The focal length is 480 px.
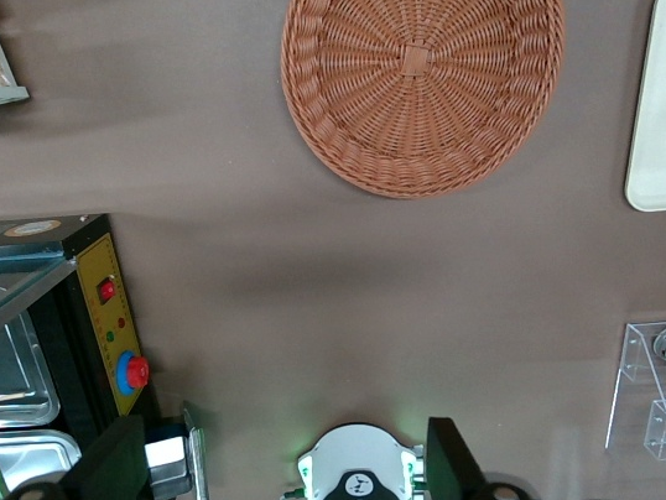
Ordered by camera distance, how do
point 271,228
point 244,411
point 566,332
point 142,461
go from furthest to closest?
1. point 244,411
2. point 566,332
3. point 271,228
4. point 142,461

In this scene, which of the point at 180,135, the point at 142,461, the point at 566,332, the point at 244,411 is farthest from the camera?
the point at 244,411

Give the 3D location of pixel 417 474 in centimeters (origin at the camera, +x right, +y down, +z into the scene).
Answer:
(13.5, 35.7, 74.6)

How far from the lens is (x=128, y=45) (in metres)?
0.553

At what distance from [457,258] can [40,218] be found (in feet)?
1.809

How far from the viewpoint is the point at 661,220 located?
62.8 cm

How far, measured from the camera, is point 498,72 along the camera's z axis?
0.554 m

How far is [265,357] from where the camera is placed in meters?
0.695

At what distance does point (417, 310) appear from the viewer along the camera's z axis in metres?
0.671

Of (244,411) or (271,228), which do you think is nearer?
(271,228)

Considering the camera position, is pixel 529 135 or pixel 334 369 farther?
pixel 334 369

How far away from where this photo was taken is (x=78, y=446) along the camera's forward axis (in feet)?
1.890

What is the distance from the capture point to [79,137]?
587 mm

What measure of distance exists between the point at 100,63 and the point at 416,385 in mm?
597

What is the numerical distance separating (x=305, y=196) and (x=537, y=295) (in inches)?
13.69

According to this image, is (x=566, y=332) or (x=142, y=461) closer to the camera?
(x=142, y=461)

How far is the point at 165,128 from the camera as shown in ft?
1.918

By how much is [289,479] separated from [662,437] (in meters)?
0.599

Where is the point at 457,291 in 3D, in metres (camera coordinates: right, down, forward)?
(0.171, 0.058, 0.662)

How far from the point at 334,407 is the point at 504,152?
43.9cm

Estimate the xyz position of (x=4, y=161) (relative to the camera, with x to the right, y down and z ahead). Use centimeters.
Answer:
(-41.1, -11.0, 59.6)

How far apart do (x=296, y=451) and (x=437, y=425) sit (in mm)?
684

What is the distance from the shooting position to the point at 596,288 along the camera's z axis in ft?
2.169
